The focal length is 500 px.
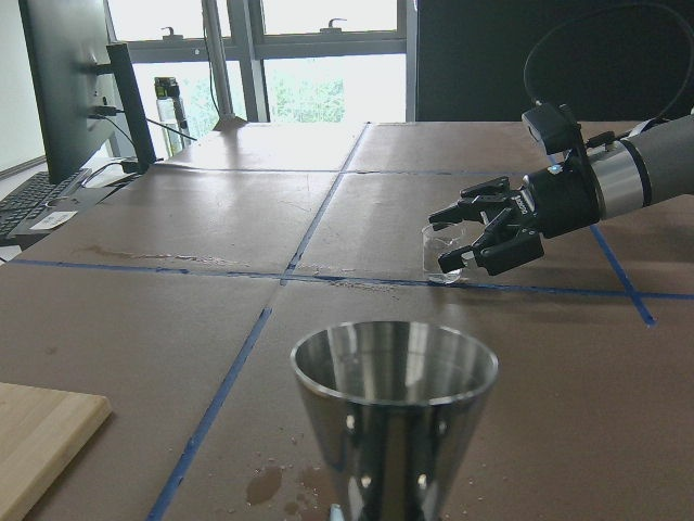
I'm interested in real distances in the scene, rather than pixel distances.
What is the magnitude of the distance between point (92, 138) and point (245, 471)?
877 mm

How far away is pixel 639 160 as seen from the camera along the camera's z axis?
0.488 metres

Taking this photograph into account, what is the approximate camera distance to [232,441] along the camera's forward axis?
401mm

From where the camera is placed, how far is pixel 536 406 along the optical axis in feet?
1.372

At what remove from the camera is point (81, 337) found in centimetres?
53.3

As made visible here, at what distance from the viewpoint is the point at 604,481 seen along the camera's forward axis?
1.157 ft

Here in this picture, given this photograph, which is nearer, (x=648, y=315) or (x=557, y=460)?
(x=557, y=460)

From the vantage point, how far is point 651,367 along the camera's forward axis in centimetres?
45.2

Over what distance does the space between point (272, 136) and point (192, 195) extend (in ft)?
1.335

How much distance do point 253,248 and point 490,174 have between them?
0.472 metres

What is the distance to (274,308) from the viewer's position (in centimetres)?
56.5

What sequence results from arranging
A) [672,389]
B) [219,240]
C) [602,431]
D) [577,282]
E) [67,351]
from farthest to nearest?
1. [219,240]
2. [577,282]
3. [67,351]
4. [672,389]
5. [602,431]

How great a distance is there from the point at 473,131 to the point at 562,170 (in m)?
0.708

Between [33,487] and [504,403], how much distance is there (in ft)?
1.187

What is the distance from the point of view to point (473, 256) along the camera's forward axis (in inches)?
21.23

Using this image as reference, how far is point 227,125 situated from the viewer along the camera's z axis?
1313 millimetres

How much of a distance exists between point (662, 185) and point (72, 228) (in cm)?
79.7

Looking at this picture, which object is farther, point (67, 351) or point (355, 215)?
point (355, 215)

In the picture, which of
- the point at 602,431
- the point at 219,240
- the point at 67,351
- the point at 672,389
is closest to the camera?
the point at 602,431

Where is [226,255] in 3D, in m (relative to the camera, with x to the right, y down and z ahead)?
(-0.165, -0.011, 0.686)

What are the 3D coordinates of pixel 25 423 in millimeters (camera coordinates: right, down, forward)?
(-257, 128, 401)

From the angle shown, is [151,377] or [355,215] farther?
[355,215]

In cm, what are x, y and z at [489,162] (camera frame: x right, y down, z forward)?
(27.7, -19.7, 98.5)
